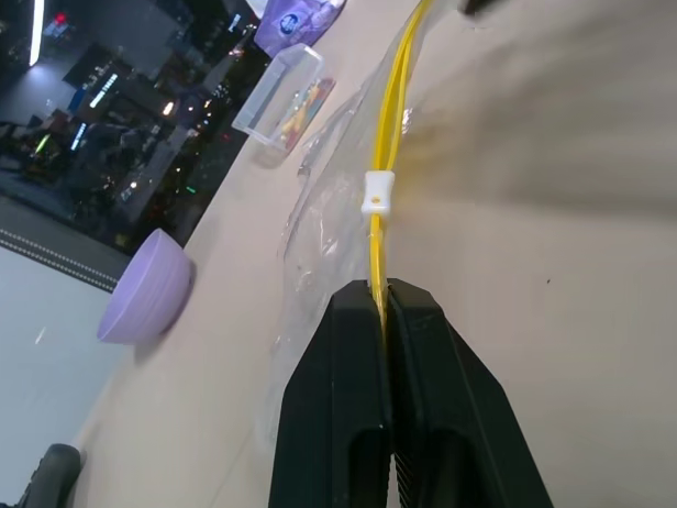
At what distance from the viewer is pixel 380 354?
0.221 ft

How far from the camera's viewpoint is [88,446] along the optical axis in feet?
1.596

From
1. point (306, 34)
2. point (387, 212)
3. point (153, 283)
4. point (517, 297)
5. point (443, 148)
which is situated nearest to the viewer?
point (387, 212)

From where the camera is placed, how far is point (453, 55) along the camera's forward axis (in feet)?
0.823

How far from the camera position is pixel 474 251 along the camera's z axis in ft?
0.547

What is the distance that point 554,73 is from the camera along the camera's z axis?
0.181 metres

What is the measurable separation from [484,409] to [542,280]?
8.9cm

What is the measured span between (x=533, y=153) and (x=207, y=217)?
543 millimetres

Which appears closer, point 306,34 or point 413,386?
point 413,386

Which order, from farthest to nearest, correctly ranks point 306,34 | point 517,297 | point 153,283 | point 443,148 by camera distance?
point 306,34 > point 153,283 > point 443,148 > point 517,297

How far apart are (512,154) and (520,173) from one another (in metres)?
0.012

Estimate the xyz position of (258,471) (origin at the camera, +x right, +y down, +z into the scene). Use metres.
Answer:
(-0.039, 0.106, 0.210)

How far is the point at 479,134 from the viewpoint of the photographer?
0.200m

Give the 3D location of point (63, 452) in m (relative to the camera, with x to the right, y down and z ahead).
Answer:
(-0.268, 0.193, 0.414)

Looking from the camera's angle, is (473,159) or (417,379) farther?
(473,159)

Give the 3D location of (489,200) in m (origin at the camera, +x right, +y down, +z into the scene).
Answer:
(0.060, -0.021, 0.175)

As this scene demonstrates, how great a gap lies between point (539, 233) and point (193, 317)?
1.140 ft

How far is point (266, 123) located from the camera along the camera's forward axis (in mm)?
532

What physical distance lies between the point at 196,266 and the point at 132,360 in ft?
0.460

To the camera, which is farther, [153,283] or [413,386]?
[153,283]

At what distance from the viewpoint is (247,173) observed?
57.1 centimetres

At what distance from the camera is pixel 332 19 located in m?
0.587
